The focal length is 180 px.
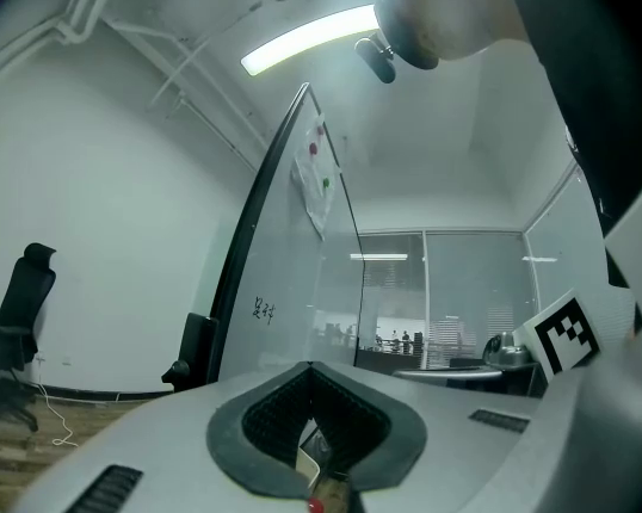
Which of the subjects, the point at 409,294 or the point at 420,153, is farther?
the point at 420,153

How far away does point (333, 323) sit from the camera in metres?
0.554

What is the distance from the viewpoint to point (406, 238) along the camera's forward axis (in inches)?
76.12

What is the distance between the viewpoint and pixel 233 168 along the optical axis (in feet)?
7.420

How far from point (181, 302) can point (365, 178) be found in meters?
2.772

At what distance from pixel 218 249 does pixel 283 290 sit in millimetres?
2095

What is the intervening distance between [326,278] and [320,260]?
0.069 metres

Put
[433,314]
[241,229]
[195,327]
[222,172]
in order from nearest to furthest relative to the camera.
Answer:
[195,327]
[241,229]
[433,314]
[222,172]

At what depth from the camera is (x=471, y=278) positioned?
1.522 meters

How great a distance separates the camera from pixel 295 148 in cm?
30.4

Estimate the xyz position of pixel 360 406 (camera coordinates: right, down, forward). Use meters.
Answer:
(0.018, 0.062, 0.059)

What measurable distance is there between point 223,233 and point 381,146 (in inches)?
94.44

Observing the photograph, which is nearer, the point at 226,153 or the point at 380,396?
the point at 380,396

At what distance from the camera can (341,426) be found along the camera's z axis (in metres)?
0.065

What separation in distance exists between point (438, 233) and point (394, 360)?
1.426 meters

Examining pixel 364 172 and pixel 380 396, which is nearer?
pixel 380 396

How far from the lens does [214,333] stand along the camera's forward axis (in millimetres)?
132

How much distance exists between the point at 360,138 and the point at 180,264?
2677mm

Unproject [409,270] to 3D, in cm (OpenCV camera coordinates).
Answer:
(93.0, 13.2, 178.4)

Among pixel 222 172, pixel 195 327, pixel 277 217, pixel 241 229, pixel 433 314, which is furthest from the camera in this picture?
pixel 222 172

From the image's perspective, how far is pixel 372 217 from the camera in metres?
2.174

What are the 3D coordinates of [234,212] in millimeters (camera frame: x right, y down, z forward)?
(-1158, -607, 2268)

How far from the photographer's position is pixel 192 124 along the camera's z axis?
164.5 cm
